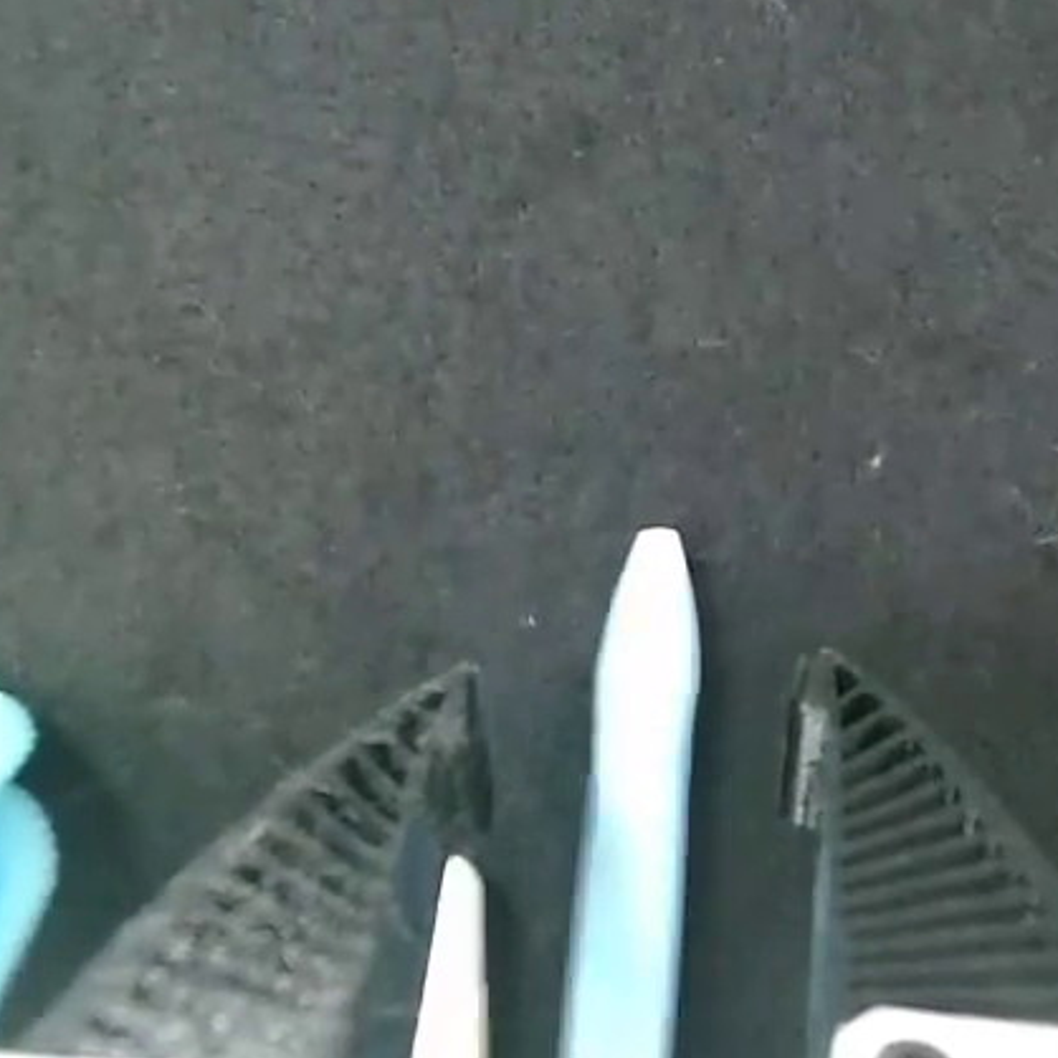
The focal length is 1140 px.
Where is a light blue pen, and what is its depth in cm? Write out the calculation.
Location: (646, 679)
Edges: (580, 851), (681, 860)
Size in pixels = sqrt((681 - 580)^2 + (860 - 851)^2) = 101 px
Actual size ≈ 1.3 cm
Depth = focal length * actual size / size in pixels = 1140 * 1.3 / 101 = 14.7 cm
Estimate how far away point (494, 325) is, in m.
0.158
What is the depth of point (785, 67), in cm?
15.9
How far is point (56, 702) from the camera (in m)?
0.159
